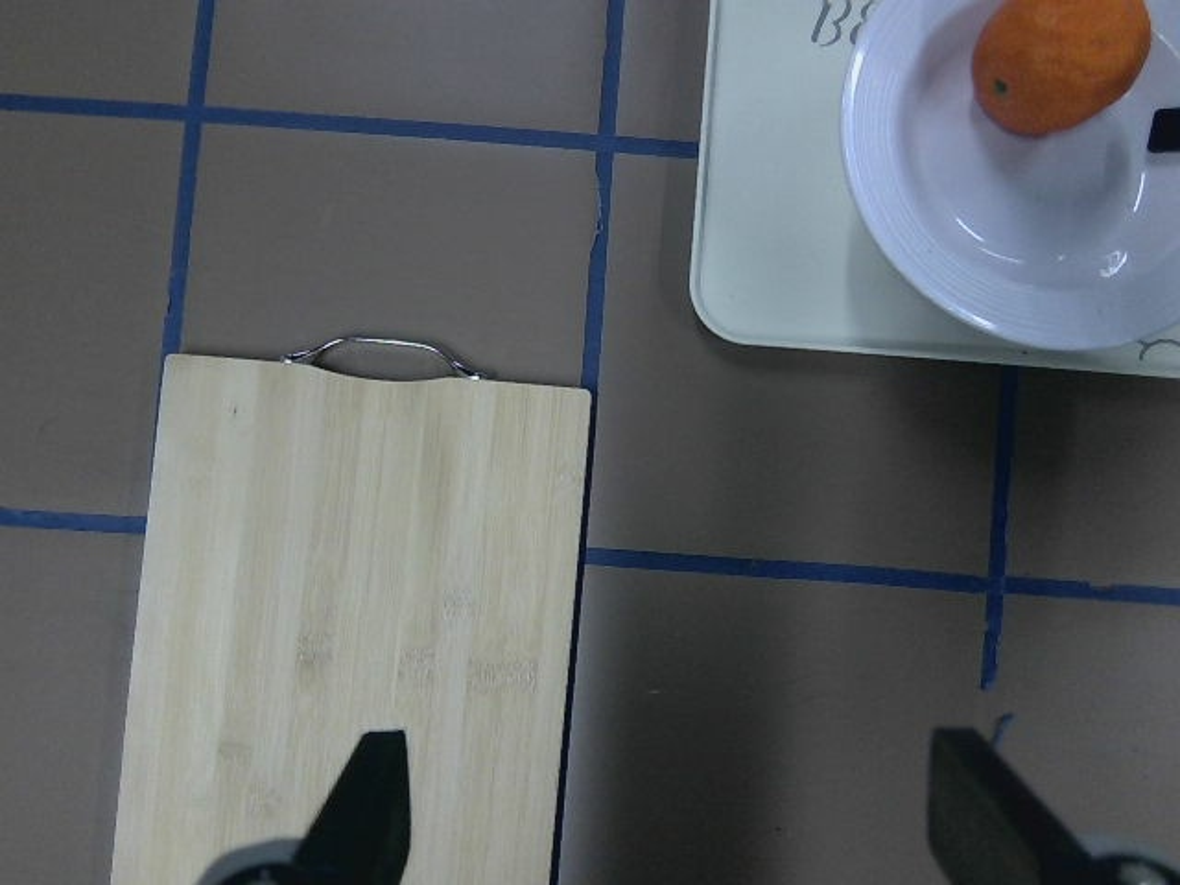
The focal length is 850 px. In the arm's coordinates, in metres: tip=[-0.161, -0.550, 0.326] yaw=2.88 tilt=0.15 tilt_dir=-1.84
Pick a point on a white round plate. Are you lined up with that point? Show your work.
White round plate: pixel (1038, 238)
Spot straight below the gripper: (617, 569)
Error right in the picture ≈ 0.221 m
Error up in the picture ≈ 0.173 m
Picture right, in the arm's axes = (cos(yaw), sin(yaw)) = (cos(2.88), sin(2.88)) = (-0.966, 0.259)
Picture up, in the arm's axes = (-sin(yaw), cos(yaw)) = (-0.259, -0.966)
Move = error right * picture right + error up * picture up = 0.221 * (-0.966, 0.259) + 0.173 * (-0.259, -0.966) = (-0.258, -0.110) m
Target = tip + move = (-0.161, -0.550) + (-0.258, -0.110) = (-0.419, -0.660) m
Length of the move = sqrt((-0.258)^2 + (-0.110)^2) = 0.280 m
Lined up (within 0.02 m)? 0.280 >= 0.02, so no
